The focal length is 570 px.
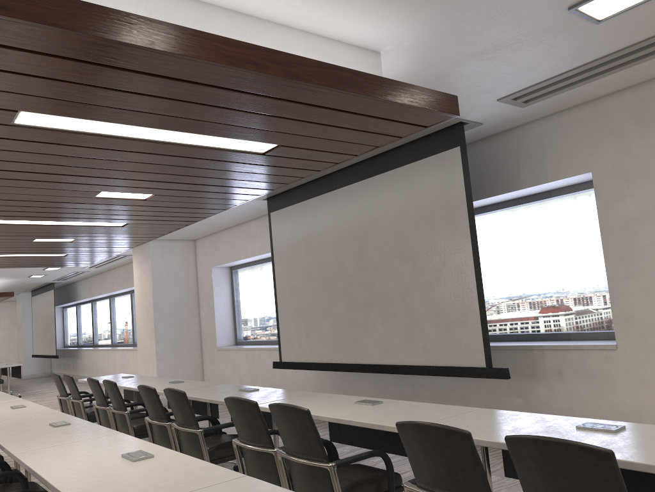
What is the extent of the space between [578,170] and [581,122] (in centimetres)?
41

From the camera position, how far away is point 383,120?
3300 millimetres

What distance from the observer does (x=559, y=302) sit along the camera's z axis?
17.7 feet

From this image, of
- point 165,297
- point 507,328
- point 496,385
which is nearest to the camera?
point 496,385

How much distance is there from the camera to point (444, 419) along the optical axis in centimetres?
295

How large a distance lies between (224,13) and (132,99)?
63cm

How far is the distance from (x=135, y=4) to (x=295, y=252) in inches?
182

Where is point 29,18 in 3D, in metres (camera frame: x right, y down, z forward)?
(-1.02, -0.77, 1.94)

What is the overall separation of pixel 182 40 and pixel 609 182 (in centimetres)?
371

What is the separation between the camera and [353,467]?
3.25 meters

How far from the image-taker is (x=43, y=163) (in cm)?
354

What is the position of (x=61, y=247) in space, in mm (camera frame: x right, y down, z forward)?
(-3324, 17, 7078)

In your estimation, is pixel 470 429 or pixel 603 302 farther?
pixel 603 302

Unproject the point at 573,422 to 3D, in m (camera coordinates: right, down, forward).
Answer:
(1.14, 0.82, 2.63)

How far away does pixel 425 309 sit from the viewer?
533 cm

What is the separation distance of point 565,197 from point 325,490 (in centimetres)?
375

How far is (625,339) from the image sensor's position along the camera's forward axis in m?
4.51

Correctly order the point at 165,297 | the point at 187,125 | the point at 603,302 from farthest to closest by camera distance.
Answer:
the point at 165,297, the point at 603,302, the point at 187,125

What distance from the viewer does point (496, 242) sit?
5.95 meters

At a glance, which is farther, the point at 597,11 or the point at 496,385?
the point at 496,385

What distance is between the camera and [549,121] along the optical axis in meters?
5.02

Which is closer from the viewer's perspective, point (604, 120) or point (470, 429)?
point (470, 429)

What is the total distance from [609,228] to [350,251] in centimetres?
259
